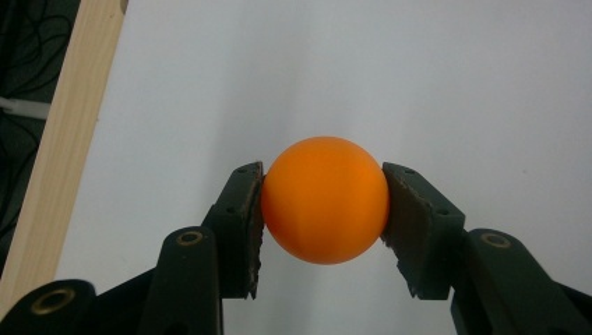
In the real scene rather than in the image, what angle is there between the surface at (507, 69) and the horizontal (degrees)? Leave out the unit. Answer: 0
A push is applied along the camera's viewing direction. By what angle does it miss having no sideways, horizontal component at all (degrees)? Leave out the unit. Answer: 17
